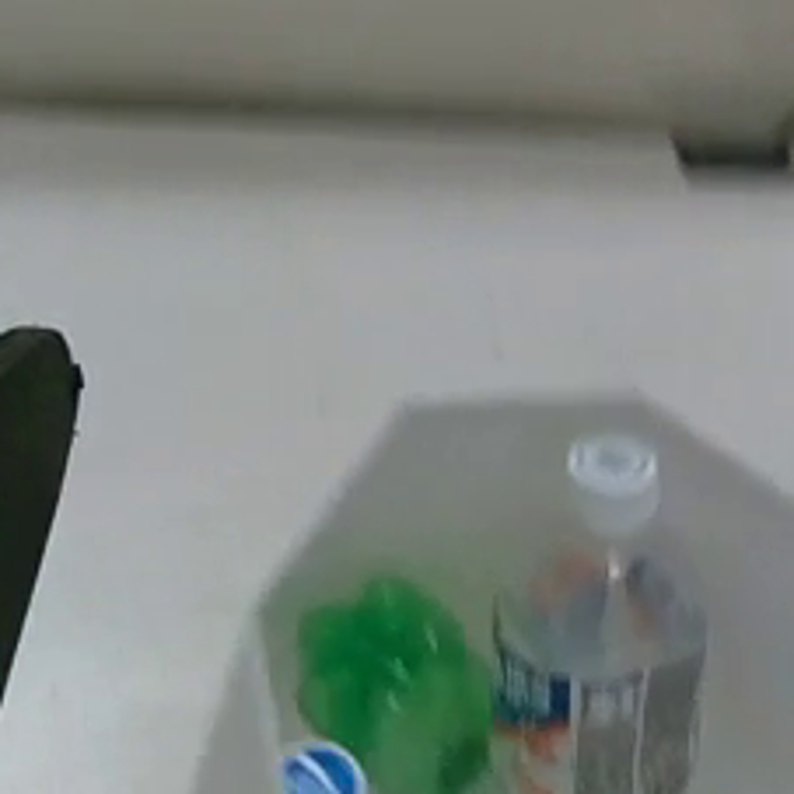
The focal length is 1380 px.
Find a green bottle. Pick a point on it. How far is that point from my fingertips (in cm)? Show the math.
Where the fingertips would meet: at (445, 364), depth ≈ 14.9 cm
Green bottle: at (393, 687), depth ≈ 46.8 cm
Ahead = object depth − fingertip depth = 46.8 − 14.9 = 31.9 cm
Right of the fingertips ≈ -2.9 cm
Down from the fingertips ≈ 14.7 cm
Straight-line distance = √(ahead² + right² + down²) = √(31.9² + (-2.9)² + 14.7²) = 35.2 cm
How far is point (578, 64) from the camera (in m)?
0.93
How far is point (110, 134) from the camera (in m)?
0.82
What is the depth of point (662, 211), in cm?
98.2
